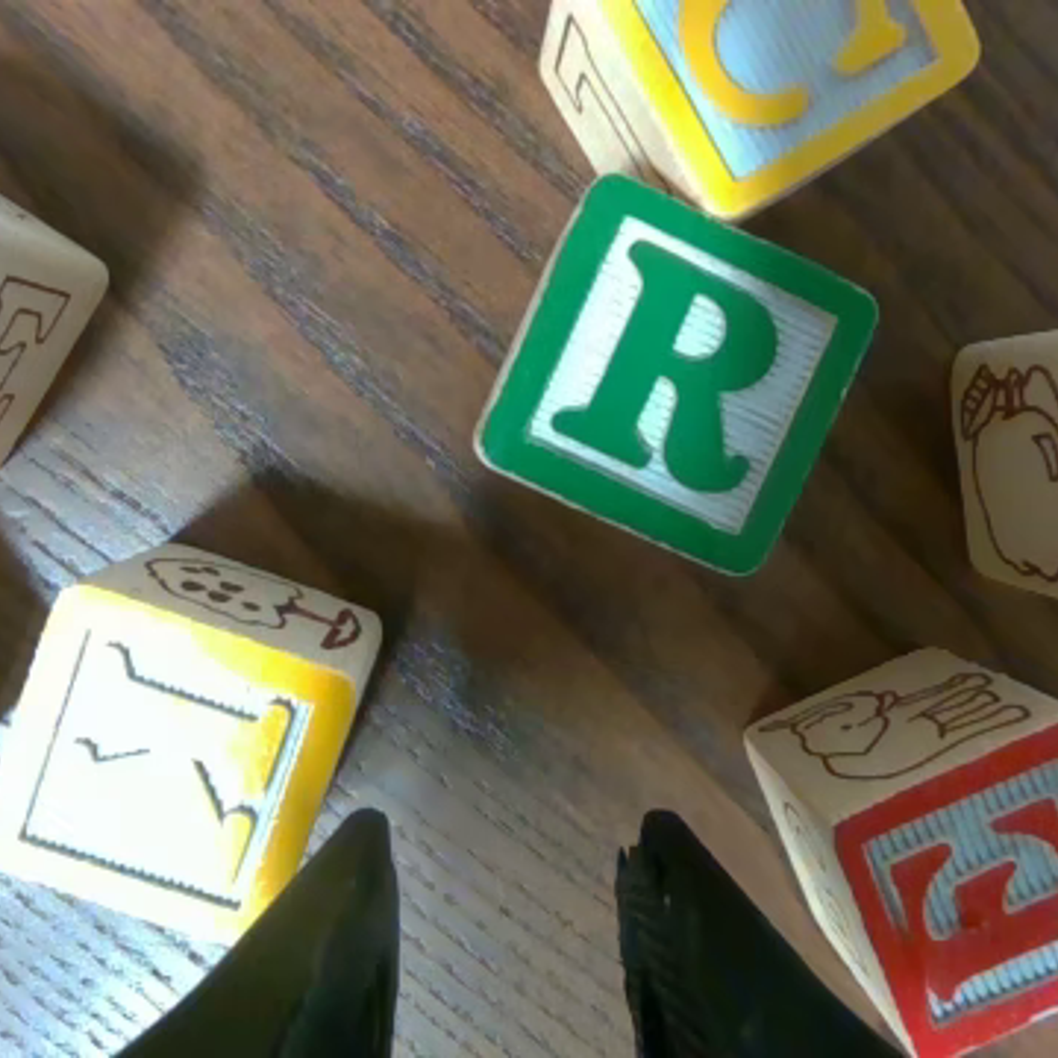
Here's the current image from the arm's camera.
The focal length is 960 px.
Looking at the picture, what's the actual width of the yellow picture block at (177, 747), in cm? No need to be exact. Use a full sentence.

A grasp on the yellow picture block at (177, 747) requires a jaw opening of about 3 cm.

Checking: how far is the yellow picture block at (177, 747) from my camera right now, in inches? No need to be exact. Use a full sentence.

Seen from the camera, the yellow picture block at (177, 747) lies at a depth of 4 in.

